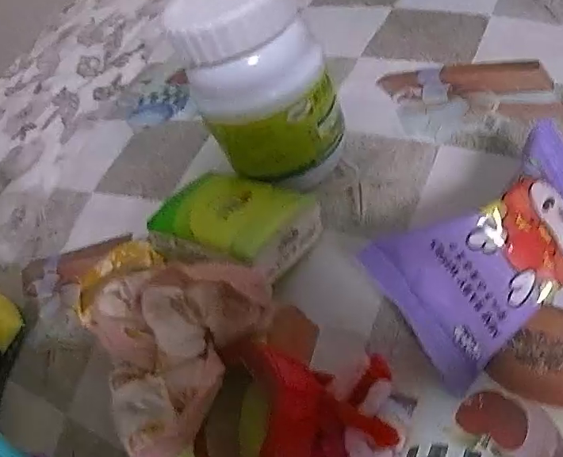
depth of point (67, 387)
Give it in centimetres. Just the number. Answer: 22.4
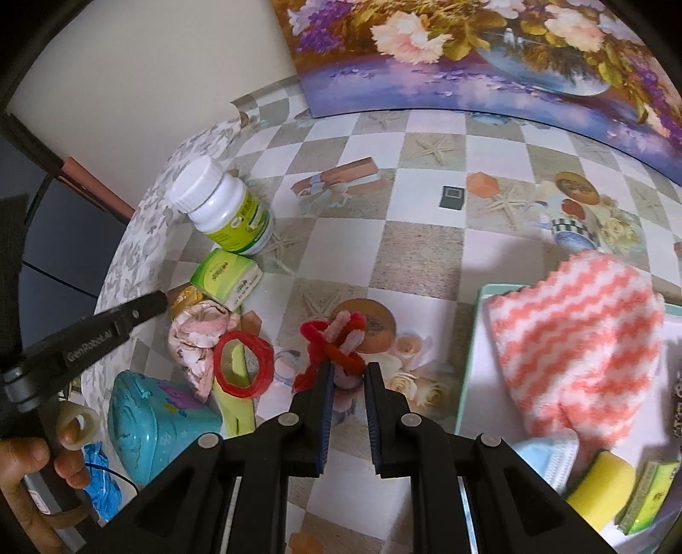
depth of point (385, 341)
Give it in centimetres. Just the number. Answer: 17.9
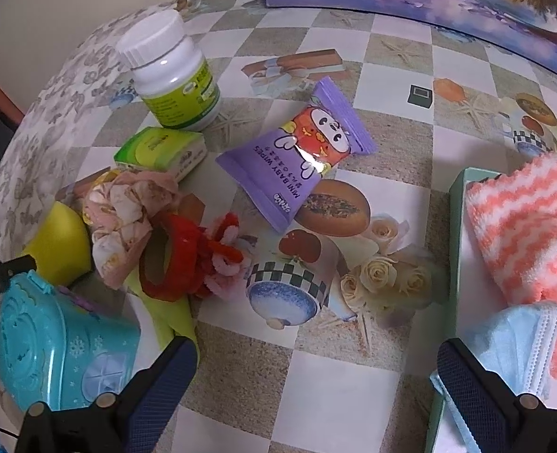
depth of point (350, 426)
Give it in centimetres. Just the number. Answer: 13.6
